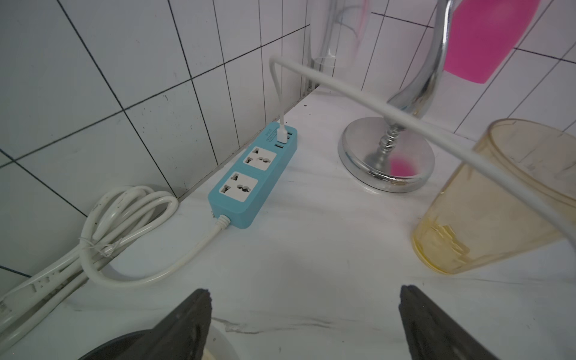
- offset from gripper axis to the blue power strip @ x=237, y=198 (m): left by 0.068, down by 0.029
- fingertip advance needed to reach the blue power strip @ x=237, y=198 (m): 0.130
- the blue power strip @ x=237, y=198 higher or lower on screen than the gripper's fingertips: higher
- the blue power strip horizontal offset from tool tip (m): left by 0.068
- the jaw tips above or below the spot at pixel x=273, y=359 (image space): above
